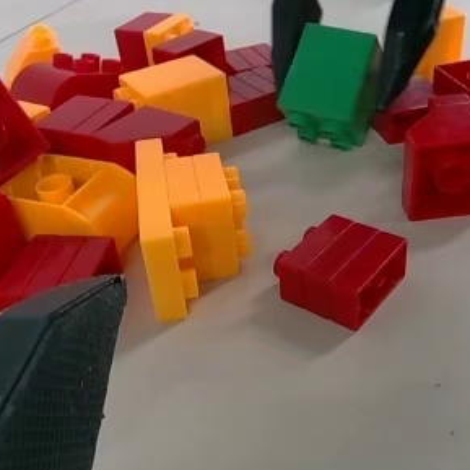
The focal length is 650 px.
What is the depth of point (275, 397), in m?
0.18
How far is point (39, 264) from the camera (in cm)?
20.3
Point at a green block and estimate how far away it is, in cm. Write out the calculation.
Position in the image: (332, 80)
Endpoints: (319, 138), (341, 28)
Apparent size = sqrt((341 - 319)**2 + (138 - 28)**2) = 112 px
True size ~ 4.6 cm
Depth = focal length * true size / apparent size = 650 * 4.6 / 112 = 26.7 cm
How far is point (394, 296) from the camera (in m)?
0.20
